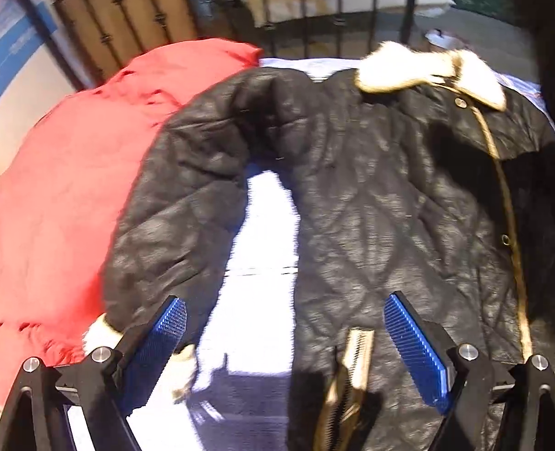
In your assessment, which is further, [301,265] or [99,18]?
[99,18]

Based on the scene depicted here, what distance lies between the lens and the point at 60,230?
8.76 inches

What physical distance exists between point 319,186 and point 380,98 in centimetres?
17.3

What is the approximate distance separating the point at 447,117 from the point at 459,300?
0.770ft

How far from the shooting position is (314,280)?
25.1 centimetres

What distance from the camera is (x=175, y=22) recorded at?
27.28 inches

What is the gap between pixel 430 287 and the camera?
9.02 inches

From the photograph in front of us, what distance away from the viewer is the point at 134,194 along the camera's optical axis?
226mm

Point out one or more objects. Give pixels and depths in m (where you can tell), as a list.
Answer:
- zip pocket (345, 394): 0.200 m
- fur cuff (103, 333): 0.219 m
- black quilted jacket (378, 202): 0.273 m
- black metal railing (240, 0)
- cream fur collar (428, 74)
- red garment (57, 220): 0.225 m

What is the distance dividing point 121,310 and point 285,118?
241mm

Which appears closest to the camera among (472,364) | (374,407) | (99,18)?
(472,364)

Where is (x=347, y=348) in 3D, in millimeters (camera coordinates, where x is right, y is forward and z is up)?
(59, 220, -106)

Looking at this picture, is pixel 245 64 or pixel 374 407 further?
pixel 245 64

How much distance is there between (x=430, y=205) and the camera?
271 millimetres

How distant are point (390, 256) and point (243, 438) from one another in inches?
9.15

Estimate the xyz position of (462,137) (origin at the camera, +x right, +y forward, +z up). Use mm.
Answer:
(240, 296, 112)

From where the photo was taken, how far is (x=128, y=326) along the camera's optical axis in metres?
0.23

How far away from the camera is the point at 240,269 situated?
303 mm
